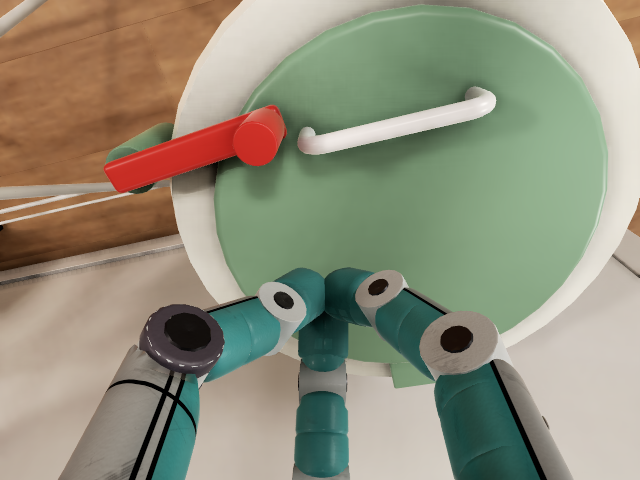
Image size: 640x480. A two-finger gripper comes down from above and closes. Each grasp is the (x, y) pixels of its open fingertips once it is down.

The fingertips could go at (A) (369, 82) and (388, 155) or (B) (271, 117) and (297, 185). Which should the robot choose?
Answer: A

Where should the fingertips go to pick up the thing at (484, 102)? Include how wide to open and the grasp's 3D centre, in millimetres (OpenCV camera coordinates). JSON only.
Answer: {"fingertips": [[385, 89], [394, 146]], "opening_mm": 33, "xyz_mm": [41, -70, 219]}

